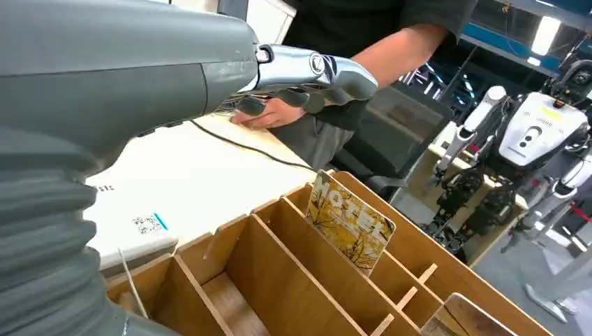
How far back from the lens is the spot at x=397, y=300? Roughly is fine.
18 centimetres
Between the spot at x=287, y=130 and the spot at x=357, y=34, which is further from where the shot was taken?
the spot at x=287, y=130
How far away from the viewer does the spot at x=519, y=100 sit? Roughly is fine.
172 centimetres
